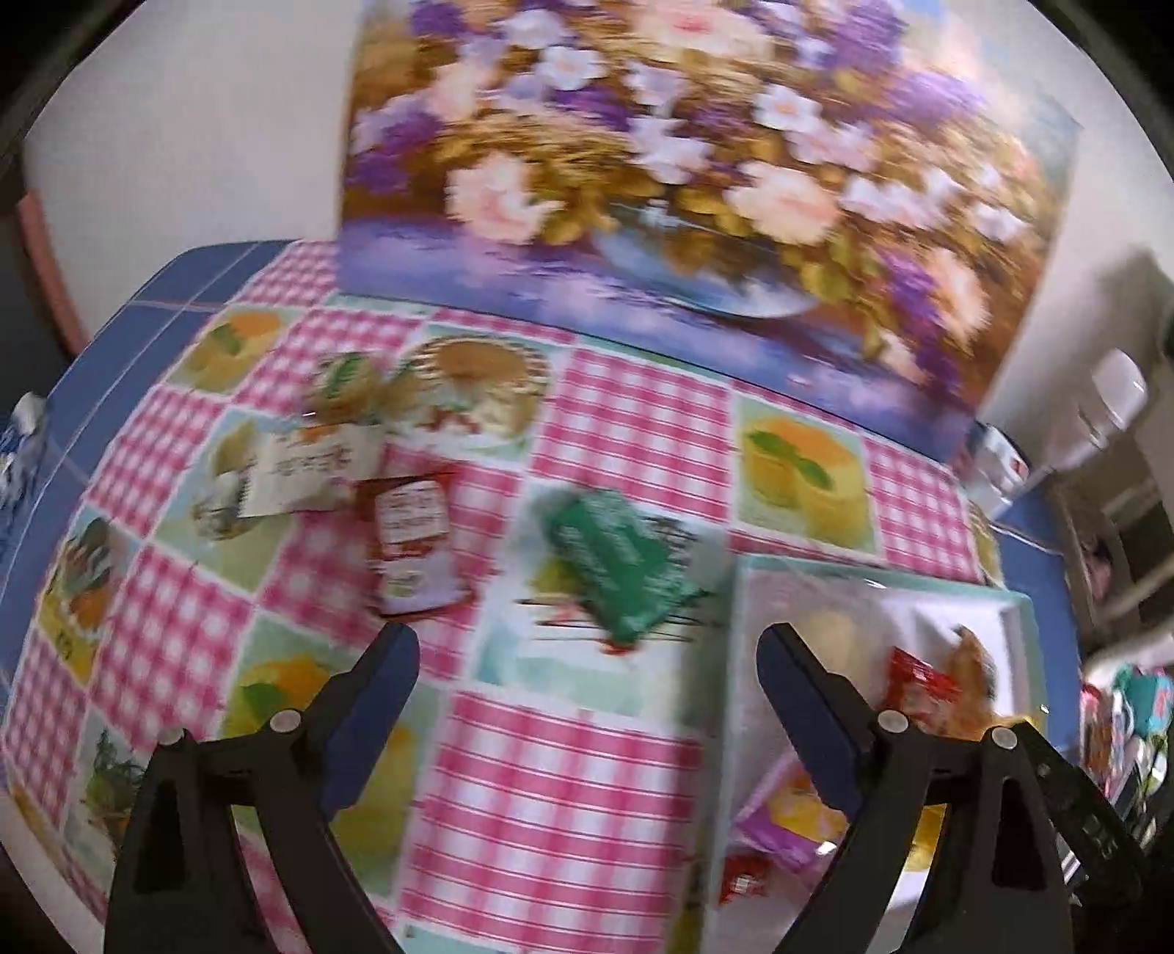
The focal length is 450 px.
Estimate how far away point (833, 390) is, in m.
0.312
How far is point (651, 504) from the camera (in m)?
0.258
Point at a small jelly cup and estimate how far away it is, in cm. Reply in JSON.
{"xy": [340, 382], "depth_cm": 25.1}
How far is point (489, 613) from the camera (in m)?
0.213
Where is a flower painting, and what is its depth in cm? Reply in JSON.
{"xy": [660, 161], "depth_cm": 23.3}
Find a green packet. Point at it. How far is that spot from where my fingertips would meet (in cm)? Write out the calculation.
Where the fingertips would meet: pixel (584, 620), depth ≈ 13.1 cm
Green packet: pixel (624, 565), depth ≈ 20.9 cm
Ahead = object depth - fingertip depth = 20.9 - 13.1 = 7.8 cm
Right of the fingertips ≈ 1.9 cm
Down from the fingertips ≈ -0.6 cm
Total distance = sqrt(ahead^2 + right^2 + down^2) = sqrt(7.8^2 + 1.9^2 + (-0.6)^2) = 8.1 cm
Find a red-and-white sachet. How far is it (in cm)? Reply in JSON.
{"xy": [412, 543], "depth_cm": 20.0}
